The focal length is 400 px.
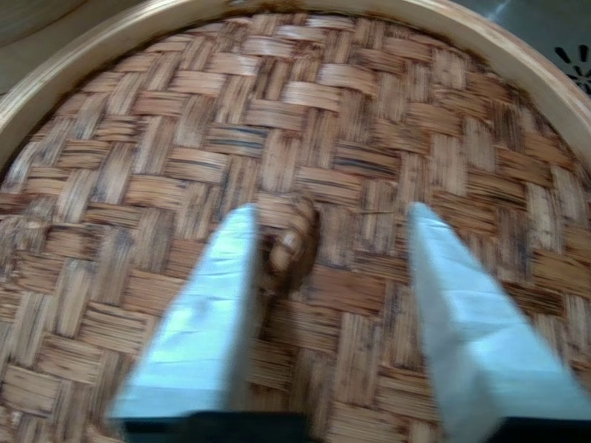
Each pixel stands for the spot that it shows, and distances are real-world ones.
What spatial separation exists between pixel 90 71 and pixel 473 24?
0.569 ft

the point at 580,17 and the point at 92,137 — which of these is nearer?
the point at 92,137

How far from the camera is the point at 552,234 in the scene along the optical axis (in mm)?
140

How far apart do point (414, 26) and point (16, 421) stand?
8.73 inches

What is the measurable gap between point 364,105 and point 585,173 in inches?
3.57

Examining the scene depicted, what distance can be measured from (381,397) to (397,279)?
0.037 m

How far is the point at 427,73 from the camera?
170 mm

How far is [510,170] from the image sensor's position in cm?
15.0

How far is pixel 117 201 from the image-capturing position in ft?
0.502

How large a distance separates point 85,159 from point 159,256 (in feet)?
0.187

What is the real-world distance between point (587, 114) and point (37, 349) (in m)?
0.221

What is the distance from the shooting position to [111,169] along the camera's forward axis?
0.158m

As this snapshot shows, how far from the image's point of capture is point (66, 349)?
136 mm

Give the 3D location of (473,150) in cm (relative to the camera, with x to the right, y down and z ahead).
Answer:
(6.9, -2.8, 15.3)

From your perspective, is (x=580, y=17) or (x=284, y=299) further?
(x=580, y=17)

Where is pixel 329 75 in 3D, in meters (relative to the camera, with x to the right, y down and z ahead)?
(0.014, -0.062, 0.168)

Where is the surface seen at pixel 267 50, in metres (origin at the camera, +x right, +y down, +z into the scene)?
(-0.012, -0.076, 0.178)

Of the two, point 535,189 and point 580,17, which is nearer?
point 535,189

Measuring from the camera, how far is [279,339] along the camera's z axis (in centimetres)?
12.8

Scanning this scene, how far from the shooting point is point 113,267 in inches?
5.67

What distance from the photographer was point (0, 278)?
15.1cm
